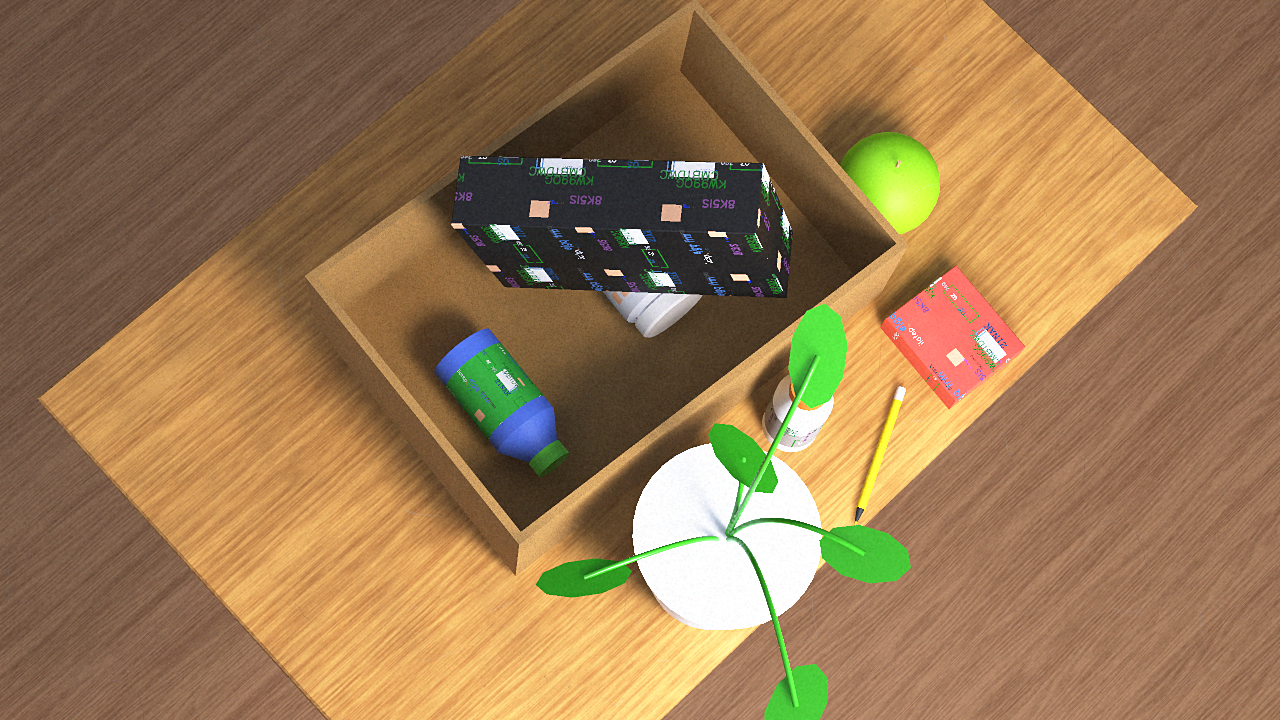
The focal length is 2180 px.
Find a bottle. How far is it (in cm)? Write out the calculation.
Pixel: (502, 401)
Edge pixels: (457, 345), (555, 466)
Span in the image = √((555 - 457)² + (466 - 345)²) = 156 px
Physical span ≈ 12.1 cm
Distance from the camera = focal length · physical span / span in the image = 2180 · 12.1 / 156 = 169.1 cm
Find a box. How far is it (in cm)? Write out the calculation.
Pixel: (625, 225)
Edge pixels: (452, 218), (792, 231)
Span in the image = √((792 - 452)² + (231 - 218)²) = 340 px
Physical span ≈ 26.0 cm
Distance from the camera = focal length · physical span / span in the image = 2180 · 26.0 / 340 = 166.7 cm
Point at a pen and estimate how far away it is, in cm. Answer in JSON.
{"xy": [879, 452], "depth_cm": 174.2}
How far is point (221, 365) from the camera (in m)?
1.729
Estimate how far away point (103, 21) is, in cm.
281.3
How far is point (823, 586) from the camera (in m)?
2.673
